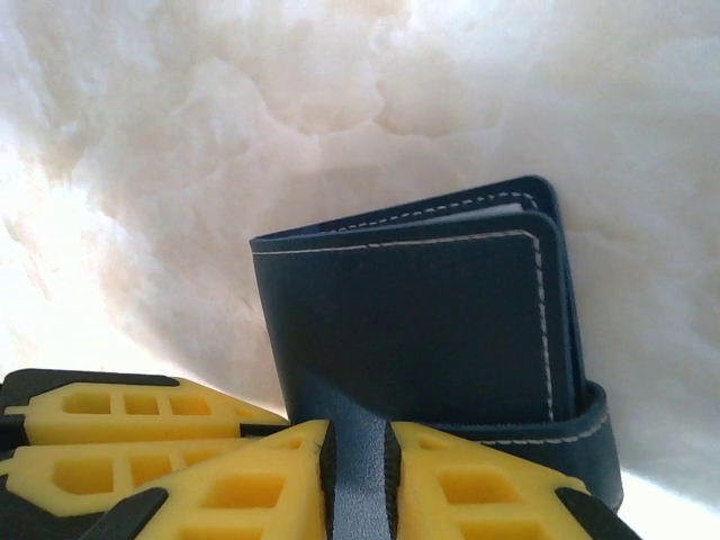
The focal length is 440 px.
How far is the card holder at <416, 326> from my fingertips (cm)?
2.8 cm

